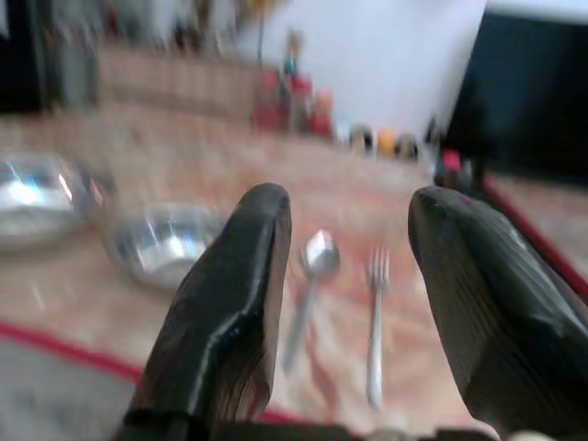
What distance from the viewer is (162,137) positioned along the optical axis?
79.0 centimetres

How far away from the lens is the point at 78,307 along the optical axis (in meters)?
0.27

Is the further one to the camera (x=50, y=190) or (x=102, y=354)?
(x=50, y=190)

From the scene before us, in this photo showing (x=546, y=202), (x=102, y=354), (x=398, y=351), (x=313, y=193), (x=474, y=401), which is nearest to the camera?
(x=474, y=401)

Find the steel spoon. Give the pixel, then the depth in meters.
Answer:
(313, 277), 0.355 meters

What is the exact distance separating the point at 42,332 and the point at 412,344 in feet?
0.86

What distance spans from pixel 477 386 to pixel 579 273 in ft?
1.74

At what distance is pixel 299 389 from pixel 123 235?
0.19 m

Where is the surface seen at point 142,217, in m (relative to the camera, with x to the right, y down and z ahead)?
(-0.133, 0.001, 0.332)

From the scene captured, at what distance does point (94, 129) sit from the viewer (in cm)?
79.4

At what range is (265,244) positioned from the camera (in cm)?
6.6

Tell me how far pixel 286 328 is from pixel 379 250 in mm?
184

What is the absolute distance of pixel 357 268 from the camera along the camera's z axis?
0.38 metres

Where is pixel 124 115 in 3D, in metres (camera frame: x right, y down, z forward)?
(-0.413, -0.250, 0.914)

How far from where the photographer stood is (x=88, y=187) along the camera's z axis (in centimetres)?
40.2

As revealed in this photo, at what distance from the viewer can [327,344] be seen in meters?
0.27

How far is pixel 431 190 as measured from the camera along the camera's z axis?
3.40 inches

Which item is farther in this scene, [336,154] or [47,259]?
[336,154]
